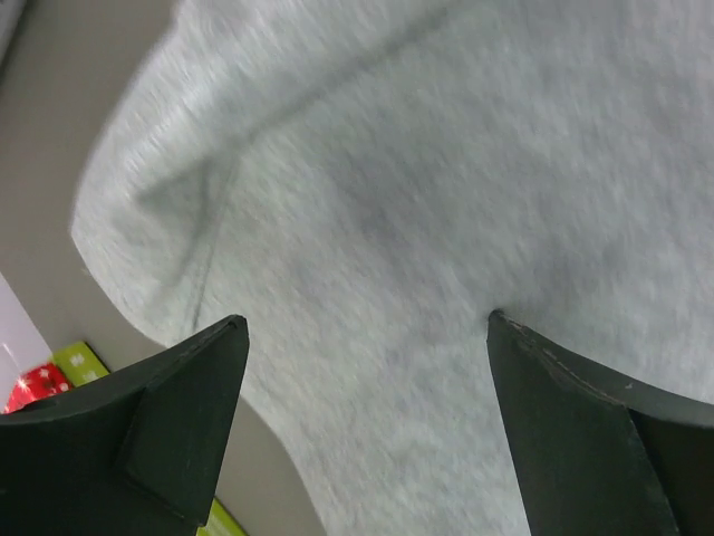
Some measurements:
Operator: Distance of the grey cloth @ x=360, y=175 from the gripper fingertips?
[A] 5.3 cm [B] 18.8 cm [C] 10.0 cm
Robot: [A] 5.3 cm
